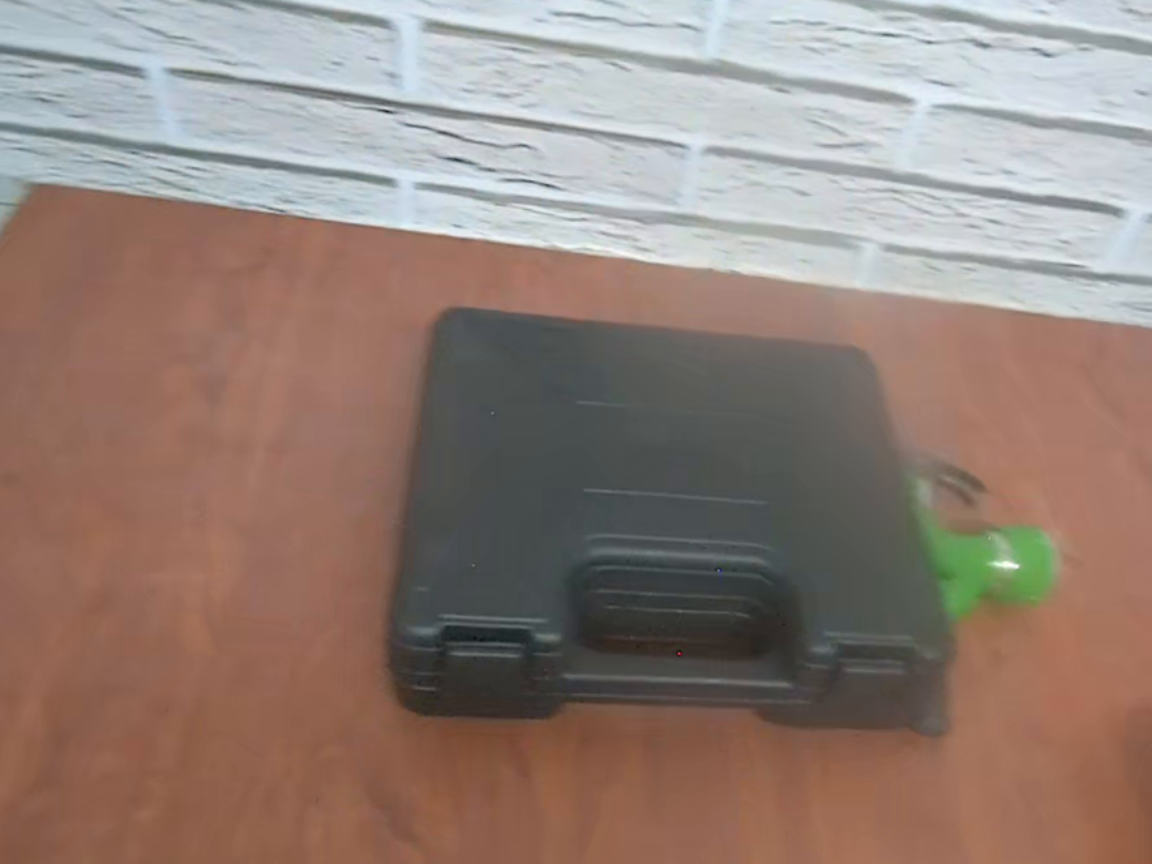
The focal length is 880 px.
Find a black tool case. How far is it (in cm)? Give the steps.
Position in the image: (662, 533)
Edges: (408, 510), (916, 529)
Apparent size = sqrt((916 - 408)^2 + (529 - 510)^2) = 508 px
Real size: about 22.0 cm
Distance = focal length * real size / apparent size = 880 * 22.0 / 508 = 38.1 cm
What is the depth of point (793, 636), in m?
0.36
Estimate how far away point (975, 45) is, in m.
0.53
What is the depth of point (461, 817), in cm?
35.7
